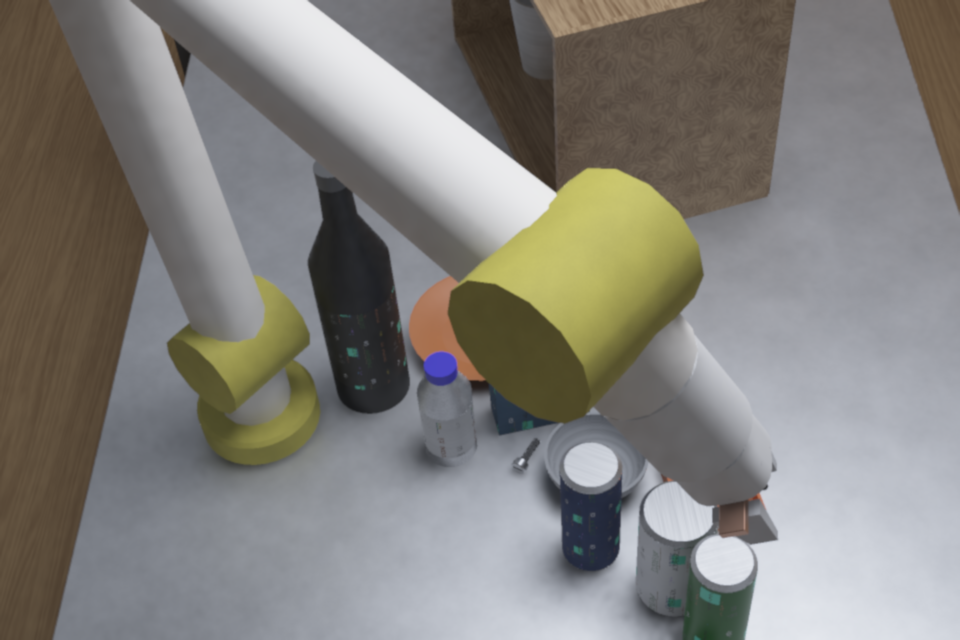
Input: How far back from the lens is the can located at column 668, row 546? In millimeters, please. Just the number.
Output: 1083
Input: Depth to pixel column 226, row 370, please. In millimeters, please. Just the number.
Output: 1200
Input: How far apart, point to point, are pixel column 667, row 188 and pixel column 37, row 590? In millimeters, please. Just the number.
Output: 1425
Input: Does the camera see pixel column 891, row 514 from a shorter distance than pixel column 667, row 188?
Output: yes
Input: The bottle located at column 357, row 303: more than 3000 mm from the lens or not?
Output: no
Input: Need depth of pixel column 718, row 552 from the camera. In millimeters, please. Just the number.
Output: 1058
